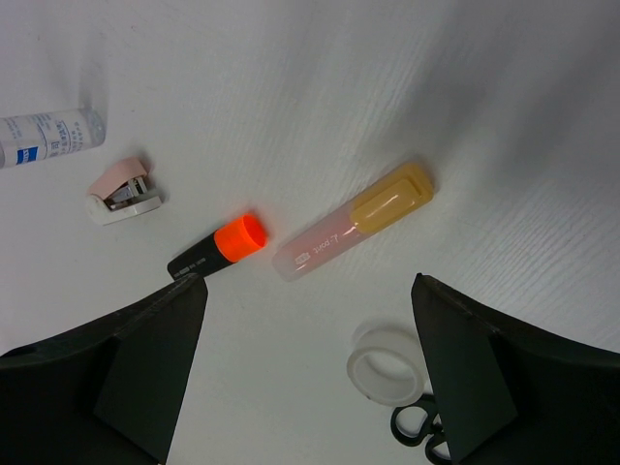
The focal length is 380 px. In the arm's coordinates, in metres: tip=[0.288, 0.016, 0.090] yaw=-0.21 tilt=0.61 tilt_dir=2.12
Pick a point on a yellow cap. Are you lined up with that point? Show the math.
Yellow cap: pixel (389, 201)
Where the gripper would land if lowered vertically: (368, 216)
Offset right in the picture ≈ 0.011 m
Offset up in the picture ≈ 0.011 m
Picture right, in the arm's axes = (cos(yaw), sin(yaw)) = (cos(-0.21), sin(-0.21)) = (0.978, -0.208)
Picture up, in the arm's axes = (-sin(yaw), cos(yaw)) = (0.208, 0.978)
Move = offset right × picture right + offset up × picture up = 0.011 × (0.978, -0.208) + 0.011 × (0.208, 0.978) = (0.013, 0.008) m
Goal = tip + move = (0.288, 0.016) + (0.013, 0.008) = (0.301, 0.024) m
Distance to move = √(0.013² + 0.008²) = 0.015 m
Lined up (within 0.02 m)? 0.015 < 0.02, so yes
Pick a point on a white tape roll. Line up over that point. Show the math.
White tape roll: pixel (387, 363)
Where the gripper would land if lowered vertically: (368, 216)
Offset right in the picture ≈ 0.015 m
Offset up in the picture ≈ -0.112 m
Picture right, in the arm's axes = (cos(yaw), sin(yaw)) = (cos(-0.21), sin(-0.21)) = (0.978, -0.208)
Picture up, in the arm's axes = (-sin(yaw), cos(yaw)) = (0.208, 0.978)
Move = offset right × picture right + offset up × picture up = 0.015 × (0.978, -0.208) + (-0.112) × (0.208, 0.978) = (-0.009, -0.113) m
Goal = tip + move = (0.288, 0.016) + (-0.009, -0.113) = (0.279, -0.097) m
Distance to move = √((-0.009)² + (-0.113)²) = 0.113 m
Lined up already (within 0.02 m)? 0.113 ≥ 0.02, so no
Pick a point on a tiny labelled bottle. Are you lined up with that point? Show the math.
Tiny labelled bottle: pixel (48, 136)
Where the gripper would land if lowered vertically: (368, 216)
Offset right in the picture ≈ -0.226 m
Offset up in the picture ≈ 0.035 m
Picture right, in the arm's axes = (cos(yaw), sin(yaw)) = (cos(-0.21), sin(-0.21)) = (0.978, -0.208)
Picture up, in the arm's axes = (-sin(yaw), cos(yaw)) = (0.208, 0.978)
Move = offset right × picture right + offset up × picture up = -0.226 × (0.978, -0.208) + 0.035 × (0.208, 0.978) = (-0.214, 0.081) m
Goal = tip + move = (0.288, 0.016) + (-0.214, 0.081) = (0.074, 0.097) m
Distance to move = √((-0.214)² + 0.081²) = 0.229 m
Lined up (within 0.02 m)? 0.229 ≥ 0.02, so no
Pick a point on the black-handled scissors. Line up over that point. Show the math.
Black-handled scissors: pixel (421, 431)
Where the gripper would land if lowered vertically: (368, 216)
Offset right in the picture ≈ 0.045 m
Offset up in the picture ≈ -0.161 m
Picture right, in the arm's axes = (cos(yaw), sin(yaw)) = (cos(-0.21), sin(-0.21)) = (0.978, -0.208)
Picture up, in the arm's axes = (-sin(yaw), cos(yaw)) = (0.208, 0.978)
Move = offset right × picture right + offset up × picture up = 0.045 × (0.978, -0.208) + (-0.161) × (0.208, 0.978) = (0.011, -0.167) m
Goal = tip + move = (0.288, 0.016) + (0.011, -0.167) = (0.299, -0.151) m
Distance to move = √(0.011² + (-0.167)²) = 0.167 m
Lined up already (within 0.02 m)? 0.167 ≥ 0.02, so no
